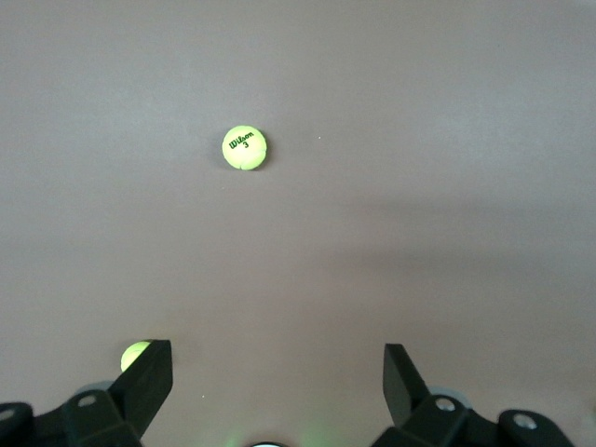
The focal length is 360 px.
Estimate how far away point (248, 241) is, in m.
0.64
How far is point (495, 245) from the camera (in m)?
0.64
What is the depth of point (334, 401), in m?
0.70
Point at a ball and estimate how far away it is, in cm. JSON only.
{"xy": [245, 144], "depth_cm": 54.4}
